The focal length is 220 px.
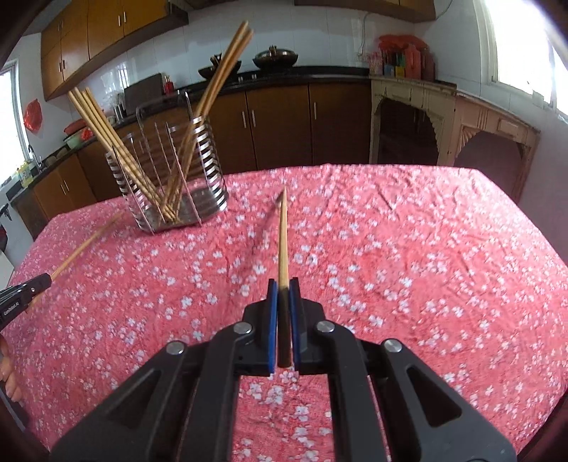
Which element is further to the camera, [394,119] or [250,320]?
[394,119]

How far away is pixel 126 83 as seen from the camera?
127.2cm

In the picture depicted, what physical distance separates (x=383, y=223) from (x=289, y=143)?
1.22 meters

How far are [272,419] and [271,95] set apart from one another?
1379 millimetres

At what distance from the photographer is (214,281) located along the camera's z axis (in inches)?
7.97

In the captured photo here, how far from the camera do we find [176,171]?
0.807ft

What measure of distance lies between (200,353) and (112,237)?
12.84 inches

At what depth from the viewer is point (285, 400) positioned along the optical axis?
11.7cm

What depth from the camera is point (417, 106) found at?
0.67m

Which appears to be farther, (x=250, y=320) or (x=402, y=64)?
(x=402, y=64)

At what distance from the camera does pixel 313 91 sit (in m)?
1.11

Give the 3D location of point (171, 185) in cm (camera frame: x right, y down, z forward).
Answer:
(-14.7, -6.1, 25.6)

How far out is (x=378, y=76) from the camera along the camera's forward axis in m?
0.90

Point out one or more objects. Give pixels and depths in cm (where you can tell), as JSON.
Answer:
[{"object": "worktop", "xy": [408, 270], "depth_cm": 18.9}, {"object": "wire holder", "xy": [170, 178]}]

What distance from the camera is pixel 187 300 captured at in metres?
0.19

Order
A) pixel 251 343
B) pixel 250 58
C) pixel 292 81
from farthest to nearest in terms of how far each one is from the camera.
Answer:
pixel 250 58
pixel 292 81
pixel 251 343

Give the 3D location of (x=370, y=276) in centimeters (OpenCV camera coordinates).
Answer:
(8.2, 4.2, 19.1)

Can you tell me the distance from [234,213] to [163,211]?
10.1cm
